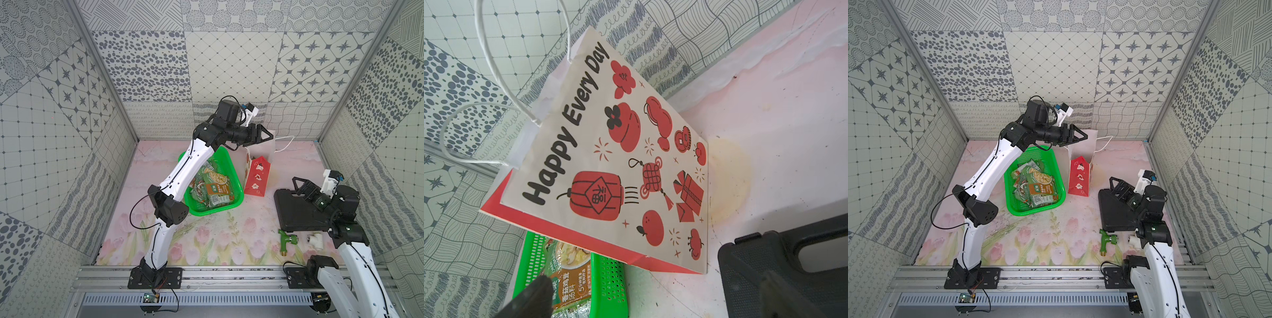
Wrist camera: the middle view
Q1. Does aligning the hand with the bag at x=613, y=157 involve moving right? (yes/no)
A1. No

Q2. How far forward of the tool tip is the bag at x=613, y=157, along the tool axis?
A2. I'd say 5.7 inches.

